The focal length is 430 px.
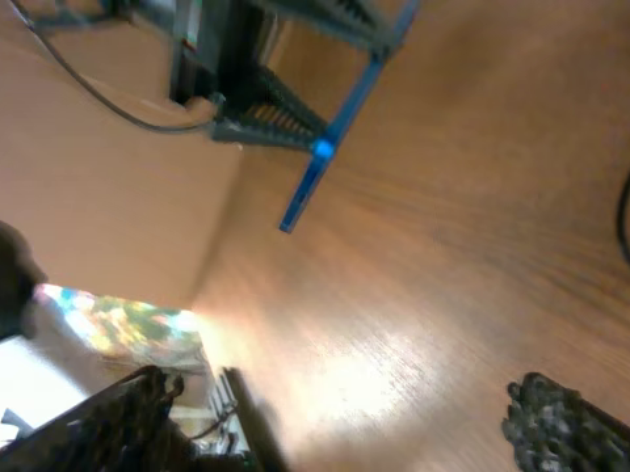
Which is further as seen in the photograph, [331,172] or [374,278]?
[331,172]

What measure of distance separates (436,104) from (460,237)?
0.502 ft

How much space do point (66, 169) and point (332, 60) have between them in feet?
1.688

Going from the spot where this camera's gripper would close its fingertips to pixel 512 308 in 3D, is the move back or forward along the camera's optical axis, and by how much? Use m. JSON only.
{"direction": "forward", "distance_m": 0.195}

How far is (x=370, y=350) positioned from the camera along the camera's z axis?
0.407 m

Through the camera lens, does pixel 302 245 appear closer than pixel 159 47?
Yes

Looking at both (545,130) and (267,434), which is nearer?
(545,130)

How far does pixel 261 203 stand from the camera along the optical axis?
756 mm

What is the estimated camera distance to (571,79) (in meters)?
0.295

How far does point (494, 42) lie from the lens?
37.1 cm

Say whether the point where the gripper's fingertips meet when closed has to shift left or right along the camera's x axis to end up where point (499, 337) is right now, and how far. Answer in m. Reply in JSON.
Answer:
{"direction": "right", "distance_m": 0.124}

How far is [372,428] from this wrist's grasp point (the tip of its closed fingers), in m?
0.318

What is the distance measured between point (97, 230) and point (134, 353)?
1611mm

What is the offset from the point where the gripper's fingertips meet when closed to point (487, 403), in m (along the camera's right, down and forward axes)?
(0.113, 0.082, 0.192)

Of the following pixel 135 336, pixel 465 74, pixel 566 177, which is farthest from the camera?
pixel 135 336

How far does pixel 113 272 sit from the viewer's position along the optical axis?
2.858 feet

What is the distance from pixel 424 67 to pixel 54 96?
0.644 m

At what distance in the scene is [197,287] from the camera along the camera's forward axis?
95.7cm

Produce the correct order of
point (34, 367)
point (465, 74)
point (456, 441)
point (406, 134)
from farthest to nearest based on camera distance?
1. point (406, 134)
2. point (465, 74)
3. point (34, 367)
4. point (456, 441)

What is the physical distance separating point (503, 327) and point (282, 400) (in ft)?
1.044

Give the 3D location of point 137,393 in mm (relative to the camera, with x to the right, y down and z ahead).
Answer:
(-33, 30, 83)

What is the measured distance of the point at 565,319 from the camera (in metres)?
0.256

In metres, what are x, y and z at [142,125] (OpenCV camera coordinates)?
(-0.326, -0.211, 0.832)

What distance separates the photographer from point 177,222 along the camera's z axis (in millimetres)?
902

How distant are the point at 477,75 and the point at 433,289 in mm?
201

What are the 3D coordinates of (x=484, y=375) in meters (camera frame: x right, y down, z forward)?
(0.121, 0.099, 0.295)

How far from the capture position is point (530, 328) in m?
0.273
